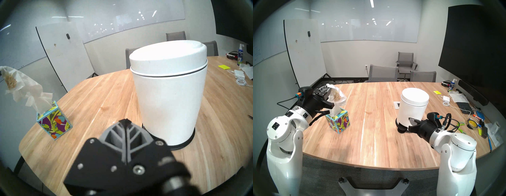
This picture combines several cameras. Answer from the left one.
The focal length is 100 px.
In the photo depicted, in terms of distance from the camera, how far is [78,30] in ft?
8.183

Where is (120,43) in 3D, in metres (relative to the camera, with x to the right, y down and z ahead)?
(-0.118, -1.404, 2.496)

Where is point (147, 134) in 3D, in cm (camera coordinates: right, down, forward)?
(2.0, 3.4, 8.2)

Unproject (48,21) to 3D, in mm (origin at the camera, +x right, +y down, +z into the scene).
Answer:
(-1806, -1756, 1731)

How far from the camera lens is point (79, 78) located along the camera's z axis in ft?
7.866

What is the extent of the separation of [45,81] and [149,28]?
263.3 centimetres

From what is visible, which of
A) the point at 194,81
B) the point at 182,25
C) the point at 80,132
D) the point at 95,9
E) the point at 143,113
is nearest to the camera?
the point at 194,81

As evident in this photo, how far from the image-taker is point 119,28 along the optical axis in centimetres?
230.6

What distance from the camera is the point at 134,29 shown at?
224.7cm

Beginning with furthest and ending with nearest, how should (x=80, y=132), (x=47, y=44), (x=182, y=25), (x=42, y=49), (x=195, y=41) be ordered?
(x=182, y=25) > (x=42, y=49) > (x=47, y=44) > (x=80, y=132) > (x=195, y=41)

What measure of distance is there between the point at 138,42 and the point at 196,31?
146.7 cm

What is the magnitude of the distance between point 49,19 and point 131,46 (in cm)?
216.5

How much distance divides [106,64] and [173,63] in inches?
117.79

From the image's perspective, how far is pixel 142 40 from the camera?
2.351 metres

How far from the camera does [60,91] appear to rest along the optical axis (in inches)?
82.94

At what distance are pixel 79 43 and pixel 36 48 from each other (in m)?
1.105

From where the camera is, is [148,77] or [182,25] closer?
[148,77]

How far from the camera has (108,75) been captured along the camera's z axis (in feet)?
3.359

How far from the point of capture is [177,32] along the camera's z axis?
1989mm

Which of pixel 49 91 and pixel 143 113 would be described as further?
pixel 49 91

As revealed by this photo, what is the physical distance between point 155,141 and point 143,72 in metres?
0.129

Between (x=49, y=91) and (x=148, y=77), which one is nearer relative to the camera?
(x=148, y=77)

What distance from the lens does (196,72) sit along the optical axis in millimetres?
145
